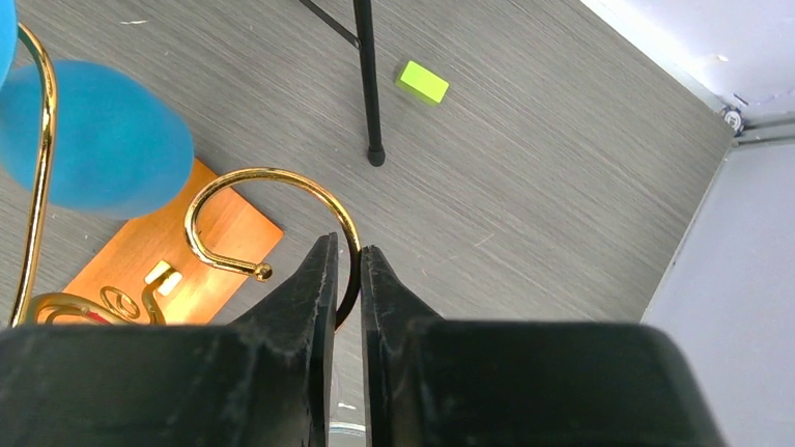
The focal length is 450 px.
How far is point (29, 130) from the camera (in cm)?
19.3
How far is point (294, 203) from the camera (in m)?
0.472
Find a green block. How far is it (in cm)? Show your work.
Position in the image: (418, 81)
Opposite edges: (402, 71), (443, 96)
Size in pixels = √((443 - 402)² + (96 - 71)²) = 48 px
True size ≈ 5.1 cm
Depth = focal length · true size / size in pixels = 450 · 5.1 / 48 = 47.8 cm
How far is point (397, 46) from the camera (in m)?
0.497
